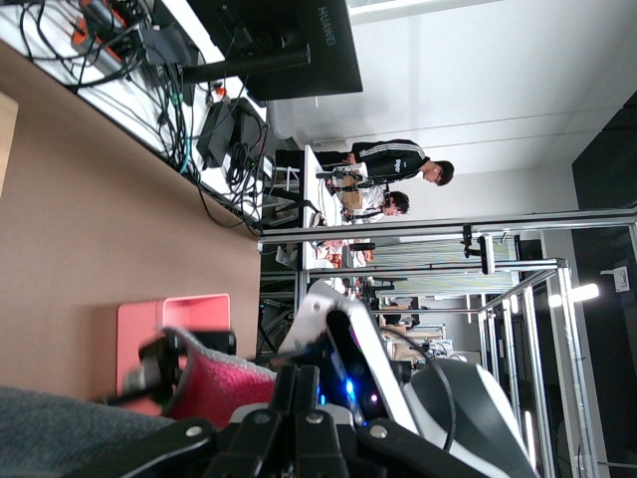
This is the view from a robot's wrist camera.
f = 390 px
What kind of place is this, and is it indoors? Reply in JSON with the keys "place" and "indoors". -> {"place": "lab or workshop", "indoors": true}
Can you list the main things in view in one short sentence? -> There is a monitor, a lot of black cables, a pink bin, metal frames, desks and people in the background.
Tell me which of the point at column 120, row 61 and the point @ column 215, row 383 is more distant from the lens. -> the point at column 120, row 61
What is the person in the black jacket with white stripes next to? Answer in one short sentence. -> The person in the striped jacket is next to another person with dark hair.
